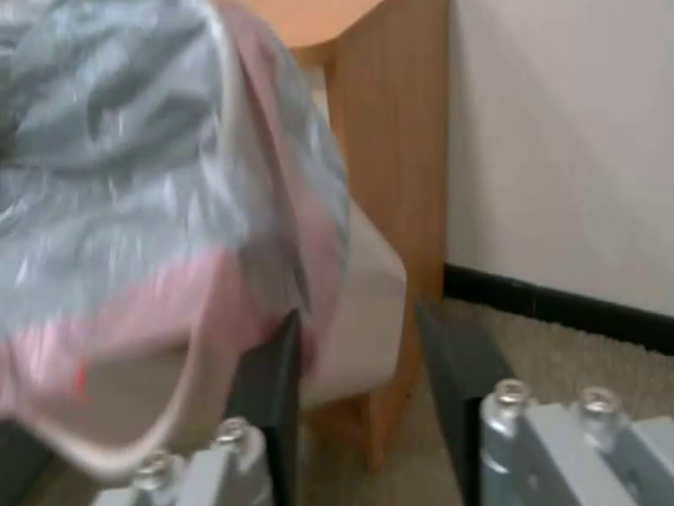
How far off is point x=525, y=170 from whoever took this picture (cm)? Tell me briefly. Along the camera's viewing axis, point x=525, y=170 is 63.3 centimetres out.
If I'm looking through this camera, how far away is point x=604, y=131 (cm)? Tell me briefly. In camera coordinates, point x=604, y=131 has a depth of 55.9 centimetres.
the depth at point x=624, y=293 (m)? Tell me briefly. From the lens, point x=624, y=293 is about 0.635 metres away.
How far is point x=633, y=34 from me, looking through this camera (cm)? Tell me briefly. Relative to the camera, point x=633, y=34 sits at a depth of 50.4 centimetres.
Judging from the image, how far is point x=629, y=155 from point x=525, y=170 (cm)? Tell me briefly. A straight line from point x=629, y=155 to point x=525, y=170 would be 13.2 centimetres long.
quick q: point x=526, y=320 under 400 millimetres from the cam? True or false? false
